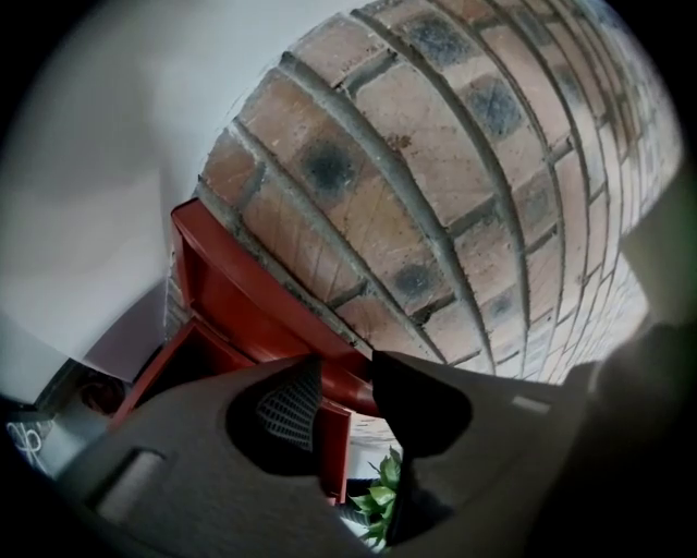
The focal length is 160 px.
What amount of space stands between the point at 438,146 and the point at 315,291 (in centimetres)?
15.0

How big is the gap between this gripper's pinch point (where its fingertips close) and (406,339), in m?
0.09

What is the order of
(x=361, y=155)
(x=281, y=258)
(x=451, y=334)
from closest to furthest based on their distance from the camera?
(x=361, y=155) → (x=281, y=258) → (x=451, y=334)

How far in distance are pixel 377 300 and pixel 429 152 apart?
124 millimetres

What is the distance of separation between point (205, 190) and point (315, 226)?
0.11 metres

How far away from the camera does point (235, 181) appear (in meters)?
0.11

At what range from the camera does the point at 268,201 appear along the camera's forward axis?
0.11 m

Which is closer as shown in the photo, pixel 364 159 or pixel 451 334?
pixel 364 159

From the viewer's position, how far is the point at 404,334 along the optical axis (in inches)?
6.69

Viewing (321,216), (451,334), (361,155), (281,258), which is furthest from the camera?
(451,334)

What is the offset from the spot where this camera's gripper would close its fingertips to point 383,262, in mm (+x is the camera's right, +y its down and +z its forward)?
(21, -63, 19)

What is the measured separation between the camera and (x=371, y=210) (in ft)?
0.36

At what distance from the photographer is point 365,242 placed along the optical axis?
123 mm

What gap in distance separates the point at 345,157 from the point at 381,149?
0.02m

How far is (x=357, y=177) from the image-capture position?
0.328ft

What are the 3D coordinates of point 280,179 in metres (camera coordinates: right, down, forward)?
(-0.048, -0.069, 0.105)

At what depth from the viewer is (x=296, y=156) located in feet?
0.32

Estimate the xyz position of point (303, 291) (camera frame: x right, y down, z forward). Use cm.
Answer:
(-4.3, 1.7, 15.4)

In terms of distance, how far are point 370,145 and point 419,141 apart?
0.03 metres

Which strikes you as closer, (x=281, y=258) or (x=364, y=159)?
(x=364, y=159)

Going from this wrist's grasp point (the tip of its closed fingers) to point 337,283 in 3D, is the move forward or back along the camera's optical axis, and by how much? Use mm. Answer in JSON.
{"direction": "forward", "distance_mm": 35}

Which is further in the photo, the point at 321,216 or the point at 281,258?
the point at 281,258

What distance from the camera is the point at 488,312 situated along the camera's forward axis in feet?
0.47

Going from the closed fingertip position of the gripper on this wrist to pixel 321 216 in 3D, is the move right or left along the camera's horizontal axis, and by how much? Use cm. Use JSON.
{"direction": "left", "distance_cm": 2.7}

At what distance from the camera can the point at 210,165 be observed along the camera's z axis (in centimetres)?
9.9

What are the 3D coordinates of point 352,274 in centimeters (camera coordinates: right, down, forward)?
(0.4, 0.0, 13.8)

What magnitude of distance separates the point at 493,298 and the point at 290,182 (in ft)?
0.69
